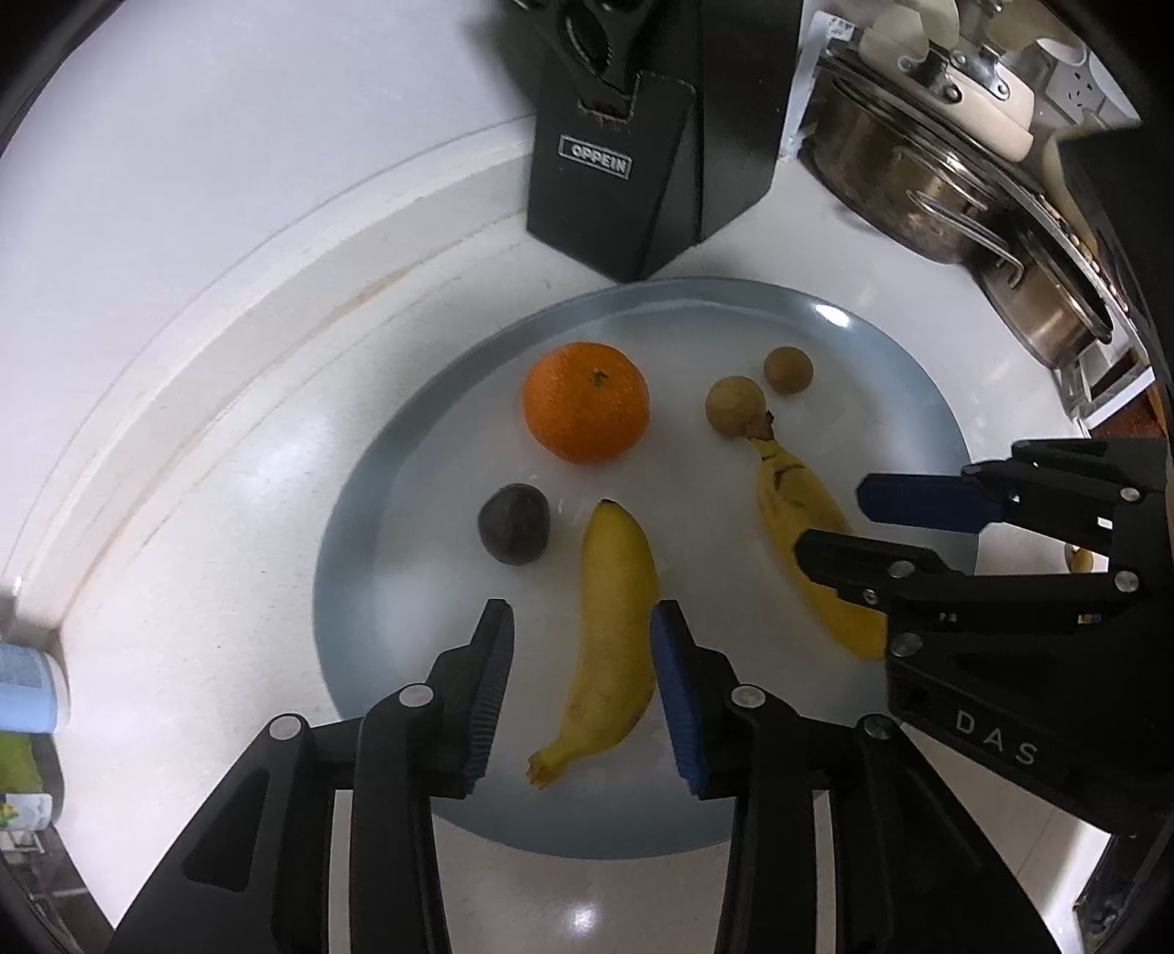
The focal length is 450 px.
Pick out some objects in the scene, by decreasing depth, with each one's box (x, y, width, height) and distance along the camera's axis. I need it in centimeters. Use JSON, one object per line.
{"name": "small brown longan", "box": [763, 346, 51, 49], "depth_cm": 18.6}
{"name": "small brown longan", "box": [705, 376, 61, 61], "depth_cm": 17.2}
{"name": "blue-rimmed plate", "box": [314, 279, 663, 579], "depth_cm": 16.0}
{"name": "orange fruit", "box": [522, 342, 127, 122], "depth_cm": 15.1}
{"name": "dark purple round fruit", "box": [478, 484, 72, 82], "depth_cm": 15.0}
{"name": "yellow banana", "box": [528, 500, 131, 288], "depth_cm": 13.2}

